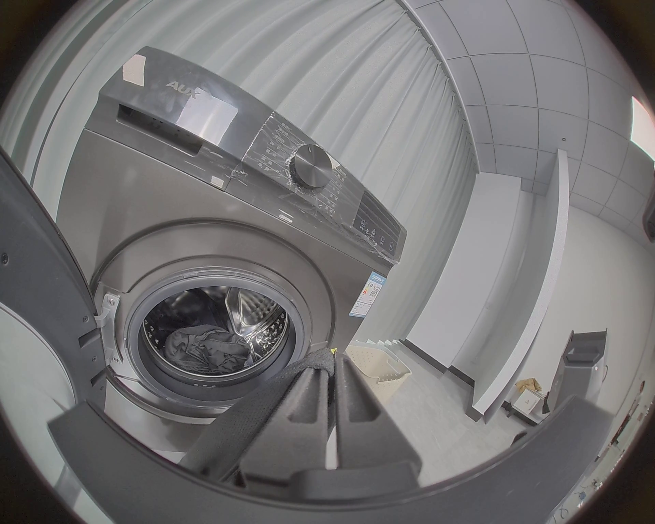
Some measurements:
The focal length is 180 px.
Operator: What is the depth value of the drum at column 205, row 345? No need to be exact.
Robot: Around 0.4 m.
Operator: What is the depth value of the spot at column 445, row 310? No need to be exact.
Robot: Around 2.0 m.
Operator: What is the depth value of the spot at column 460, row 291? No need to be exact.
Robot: Around 2.0 m.
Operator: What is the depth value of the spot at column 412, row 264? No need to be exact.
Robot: Around 1.6 m.
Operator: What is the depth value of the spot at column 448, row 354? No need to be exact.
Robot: Around 1.8 m.
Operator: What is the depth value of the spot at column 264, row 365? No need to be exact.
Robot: Around 0.4 m.
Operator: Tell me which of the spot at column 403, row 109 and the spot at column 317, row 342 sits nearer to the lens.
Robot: The spot at column 317, row 342.
